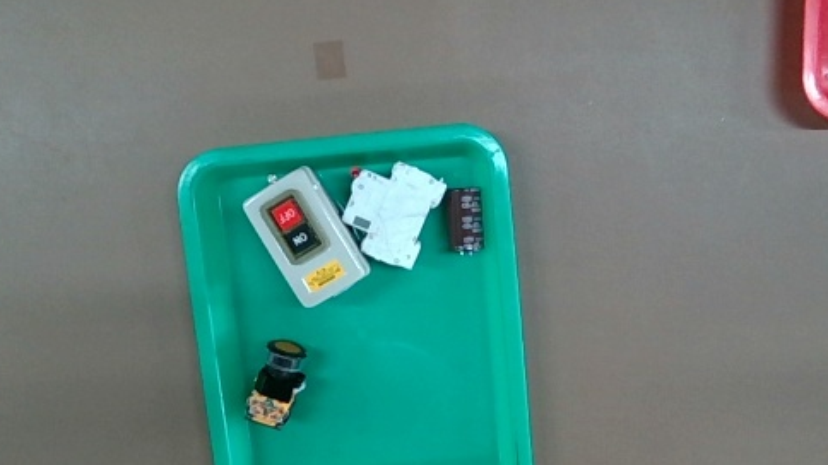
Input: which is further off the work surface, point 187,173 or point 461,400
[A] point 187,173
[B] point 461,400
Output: [A] point 187,173
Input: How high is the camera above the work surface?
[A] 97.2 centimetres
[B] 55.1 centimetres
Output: [B] 55.1 centimetres
